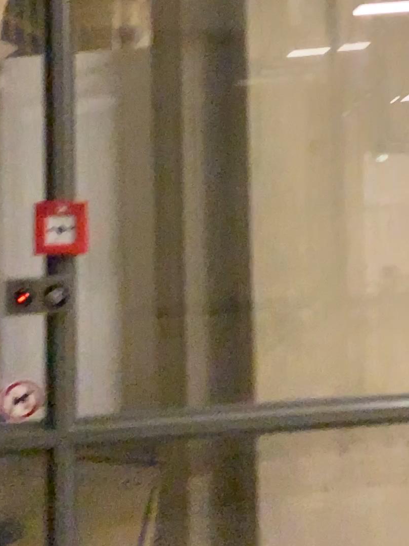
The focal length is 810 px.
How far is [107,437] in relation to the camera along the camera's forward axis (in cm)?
212

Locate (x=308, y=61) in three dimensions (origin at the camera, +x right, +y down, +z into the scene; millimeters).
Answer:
(347, -702, 2635)

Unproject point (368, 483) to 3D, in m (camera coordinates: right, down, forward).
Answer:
(0.54, 0.68, 2.75)

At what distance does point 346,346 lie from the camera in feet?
8.91

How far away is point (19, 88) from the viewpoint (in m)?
2.06

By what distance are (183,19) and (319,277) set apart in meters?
1.00

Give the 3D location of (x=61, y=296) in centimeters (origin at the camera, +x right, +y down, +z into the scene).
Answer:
(-35, 6, 197)

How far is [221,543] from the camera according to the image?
9.18ft

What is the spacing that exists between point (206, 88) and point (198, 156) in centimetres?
23

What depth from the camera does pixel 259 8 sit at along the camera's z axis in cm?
258

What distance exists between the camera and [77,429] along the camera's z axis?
2076 mm

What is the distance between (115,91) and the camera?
83.1 inches

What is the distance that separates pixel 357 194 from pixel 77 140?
3.48 ft

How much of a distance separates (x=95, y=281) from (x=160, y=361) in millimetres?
774

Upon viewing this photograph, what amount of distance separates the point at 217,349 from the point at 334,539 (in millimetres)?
709

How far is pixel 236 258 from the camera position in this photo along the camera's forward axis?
8.79 ft

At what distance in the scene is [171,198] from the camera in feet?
9.07
